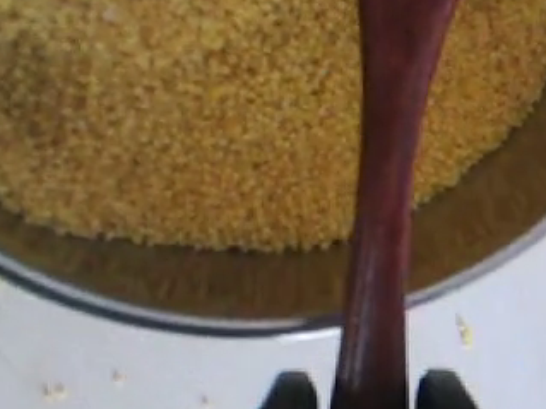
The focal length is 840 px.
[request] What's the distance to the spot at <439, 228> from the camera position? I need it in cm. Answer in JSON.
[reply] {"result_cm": 14.4}
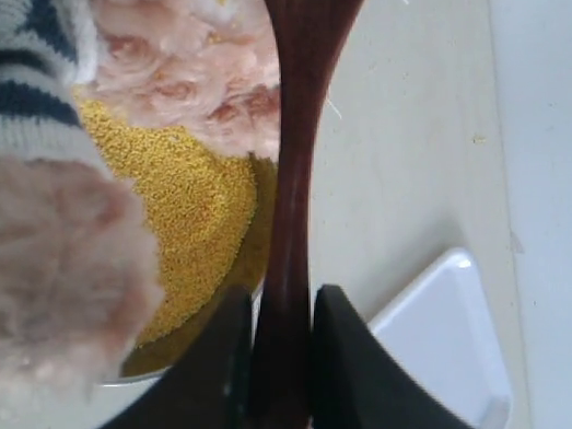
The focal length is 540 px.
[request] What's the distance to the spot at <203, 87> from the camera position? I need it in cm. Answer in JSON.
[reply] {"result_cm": 16.1}
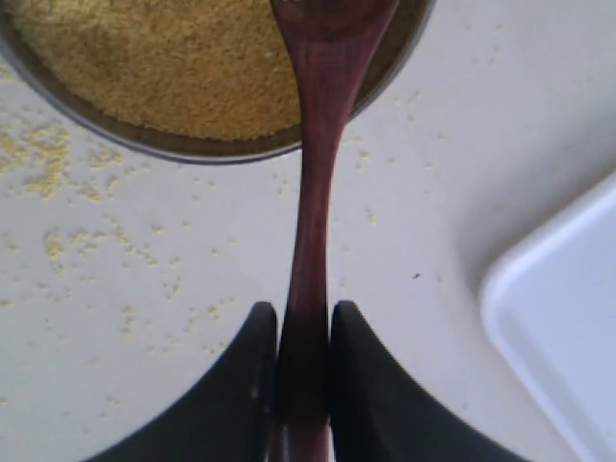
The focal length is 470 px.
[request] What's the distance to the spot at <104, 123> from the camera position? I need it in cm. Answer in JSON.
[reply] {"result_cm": 14.6}
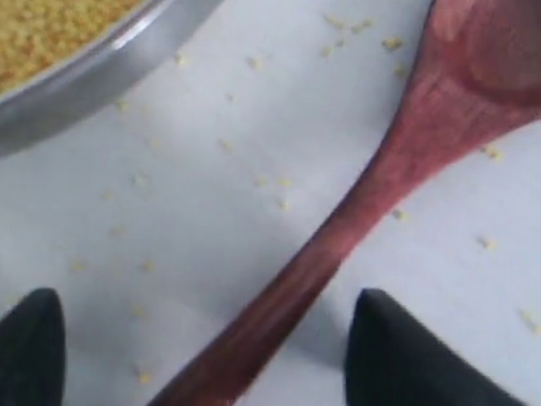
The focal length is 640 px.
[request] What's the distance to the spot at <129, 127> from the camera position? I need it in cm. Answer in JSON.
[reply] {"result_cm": 13.7}
